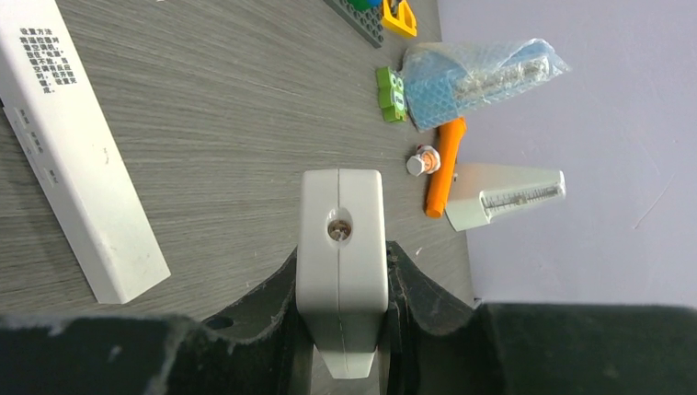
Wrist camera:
Can you tell if the spot at pixel (144, 307) is more than 15cm away from the camera?
A: No
B: Yes
-> B
For the spot at pixel (543, 289) and the spot at pixel (210, 75), whose distance to the camera is larger?
A: the spot at pixel (210, 75)
B: the spot at pixel (543, 289)
-> B
Not the pixel distance, the real one: how far is the spot at pixel (318, 96) from the spot at pixel (368, 38)?
A: 28.5cm
B: 16.2cm
-> B
Report the depth value at the spot at pixel (276, 63).
A: 3.7cm
B: 35.1cm
C: 7.8cm
D: 16.6cm
-> B
